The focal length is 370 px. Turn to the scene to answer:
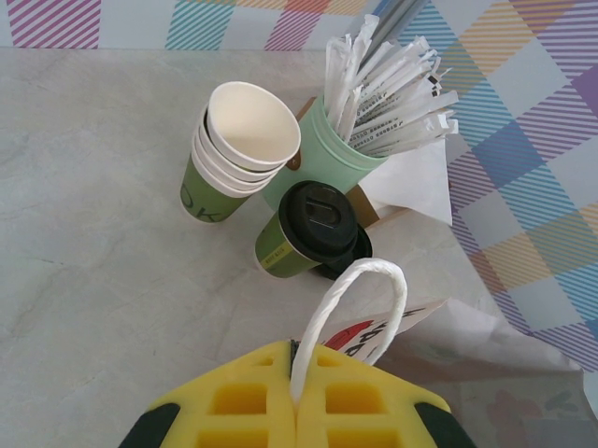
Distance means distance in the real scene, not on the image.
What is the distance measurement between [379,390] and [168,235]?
14.57 inches

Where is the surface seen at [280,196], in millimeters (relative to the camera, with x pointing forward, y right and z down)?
(463, -16, -36)

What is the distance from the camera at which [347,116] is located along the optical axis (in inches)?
13.45

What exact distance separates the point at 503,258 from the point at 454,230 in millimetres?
103

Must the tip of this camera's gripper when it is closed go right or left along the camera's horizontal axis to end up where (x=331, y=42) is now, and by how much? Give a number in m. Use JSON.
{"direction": "right", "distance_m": 0.034}

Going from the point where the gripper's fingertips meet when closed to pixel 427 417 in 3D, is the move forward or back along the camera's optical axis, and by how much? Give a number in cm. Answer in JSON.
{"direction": "back", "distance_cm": 3.4}

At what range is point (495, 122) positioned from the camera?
2.084 ft

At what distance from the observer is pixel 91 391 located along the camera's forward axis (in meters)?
0.312

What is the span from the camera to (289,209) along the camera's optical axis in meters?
0.359

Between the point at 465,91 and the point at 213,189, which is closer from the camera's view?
the point at 213,189

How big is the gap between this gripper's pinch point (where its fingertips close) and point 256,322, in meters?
0.331

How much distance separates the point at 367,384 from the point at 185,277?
0.350 meters

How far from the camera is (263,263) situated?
0.426 metres

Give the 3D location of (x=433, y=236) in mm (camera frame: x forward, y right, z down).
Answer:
(634, 241, 20)

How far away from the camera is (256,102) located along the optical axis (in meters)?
0.349

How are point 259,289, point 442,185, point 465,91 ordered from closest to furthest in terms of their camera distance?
1. point 259,289
2. point 442,185
3. point 465,91

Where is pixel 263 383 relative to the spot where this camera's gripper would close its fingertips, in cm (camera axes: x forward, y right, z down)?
(-2.2, -0.7, -0.5)

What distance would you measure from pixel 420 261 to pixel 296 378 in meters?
0.559

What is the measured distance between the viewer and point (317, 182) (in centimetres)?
38.4

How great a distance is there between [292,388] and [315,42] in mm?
716

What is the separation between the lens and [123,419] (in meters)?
0.315

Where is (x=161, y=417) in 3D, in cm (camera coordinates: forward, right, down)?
(5.9, -2.1, 3.1)

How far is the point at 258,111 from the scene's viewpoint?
0.354m

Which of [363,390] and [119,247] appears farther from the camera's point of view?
[119,247]

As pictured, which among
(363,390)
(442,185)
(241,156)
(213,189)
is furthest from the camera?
(442,185)

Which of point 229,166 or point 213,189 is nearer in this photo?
point 229,166

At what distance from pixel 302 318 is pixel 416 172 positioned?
314 mm
